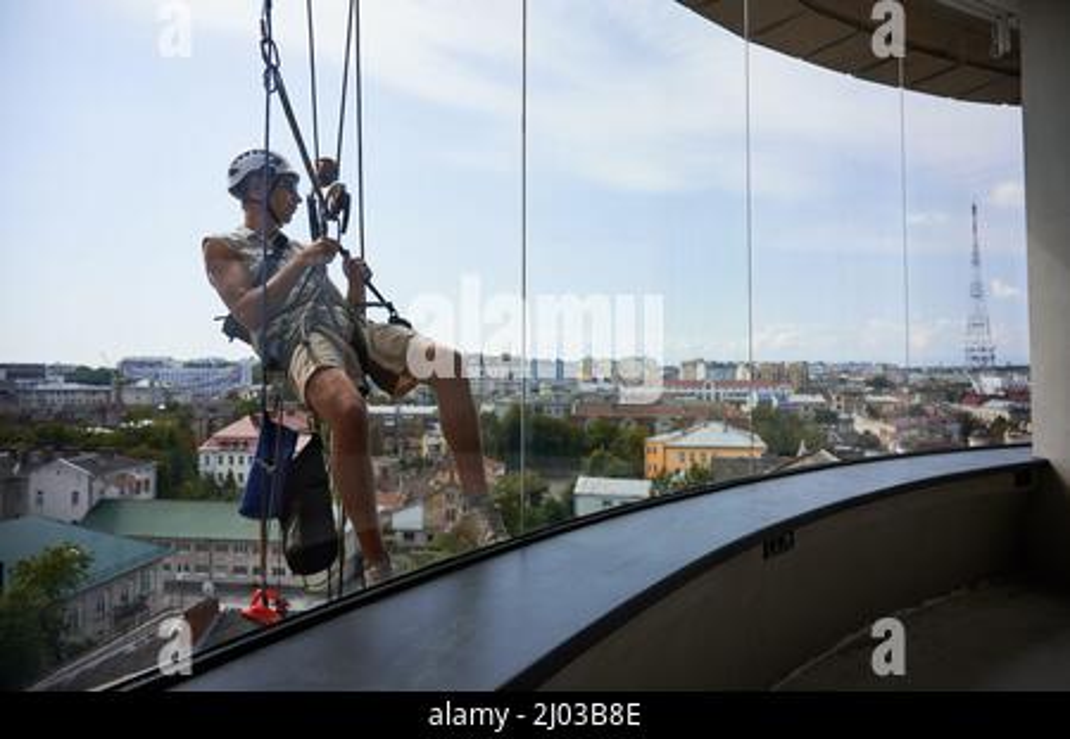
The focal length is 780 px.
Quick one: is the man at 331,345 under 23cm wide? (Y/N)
N
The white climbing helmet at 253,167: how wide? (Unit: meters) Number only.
0.222
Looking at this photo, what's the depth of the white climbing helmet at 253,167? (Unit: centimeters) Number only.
277.5
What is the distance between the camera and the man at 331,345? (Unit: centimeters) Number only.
306.0
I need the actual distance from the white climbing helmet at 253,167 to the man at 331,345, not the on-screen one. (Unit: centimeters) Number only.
71.5
